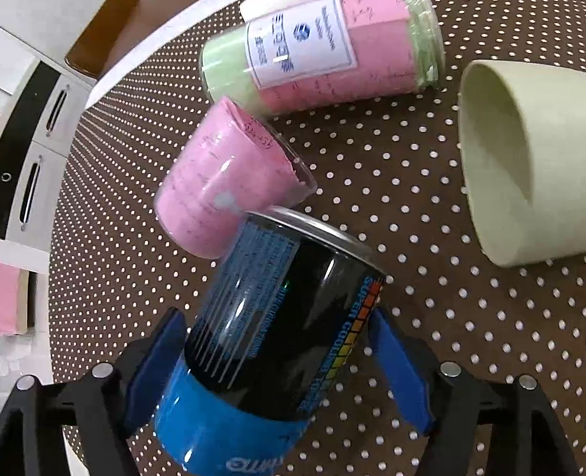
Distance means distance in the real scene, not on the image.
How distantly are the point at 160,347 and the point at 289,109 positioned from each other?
141mm

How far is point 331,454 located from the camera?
129 millimetres

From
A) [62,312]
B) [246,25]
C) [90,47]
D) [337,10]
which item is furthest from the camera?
[90,47]

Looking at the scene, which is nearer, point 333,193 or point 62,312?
point 333,193

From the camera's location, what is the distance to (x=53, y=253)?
1.006ft

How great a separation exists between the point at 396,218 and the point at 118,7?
100.8 cm

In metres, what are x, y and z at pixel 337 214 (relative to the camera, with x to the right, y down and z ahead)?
(0.025, -0.013, 0.164)

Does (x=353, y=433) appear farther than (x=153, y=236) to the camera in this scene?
No

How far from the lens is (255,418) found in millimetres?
91

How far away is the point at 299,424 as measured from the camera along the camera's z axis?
100 mm

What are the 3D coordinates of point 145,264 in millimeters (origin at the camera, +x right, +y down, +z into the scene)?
(-121, 22, 219)

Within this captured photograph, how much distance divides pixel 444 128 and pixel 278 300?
137 mm

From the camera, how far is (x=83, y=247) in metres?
0.27

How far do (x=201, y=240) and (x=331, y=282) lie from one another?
0.07m

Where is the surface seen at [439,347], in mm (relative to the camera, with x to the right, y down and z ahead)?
(73, 54, 125)

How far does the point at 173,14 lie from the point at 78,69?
356 mm

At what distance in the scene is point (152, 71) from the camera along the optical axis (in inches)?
12.27

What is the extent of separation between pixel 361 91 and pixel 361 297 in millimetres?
103

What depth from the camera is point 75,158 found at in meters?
0.35

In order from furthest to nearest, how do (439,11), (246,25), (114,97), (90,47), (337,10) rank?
(90,47), (114,97), (439,11), (246,25), (337,10)

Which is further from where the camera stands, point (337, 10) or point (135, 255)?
point (135, 255)

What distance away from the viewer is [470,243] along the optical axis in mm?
131

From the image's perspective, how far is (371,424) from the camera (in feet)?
0.42
